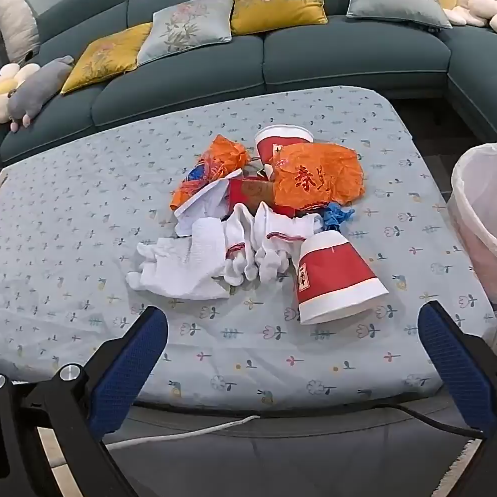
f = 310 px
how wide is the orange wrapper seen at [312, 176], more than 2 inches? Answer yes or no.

yes

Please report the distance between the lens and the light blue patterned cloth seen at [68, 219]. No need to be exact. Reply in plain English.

Approximately 18 inches.

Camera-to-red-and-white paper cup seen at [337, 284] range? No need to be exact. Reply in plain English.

Its depth is about 12 inches.

